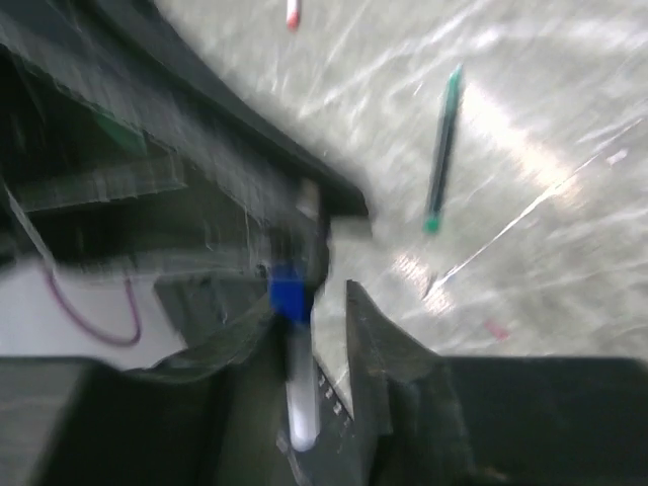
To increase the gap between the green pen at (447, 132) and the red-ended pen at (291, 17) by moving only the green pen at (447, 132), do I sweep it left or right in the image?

right

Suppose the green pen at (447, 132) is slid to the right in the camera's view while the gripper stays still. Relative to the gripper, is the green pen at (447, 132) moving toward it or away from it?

away from it

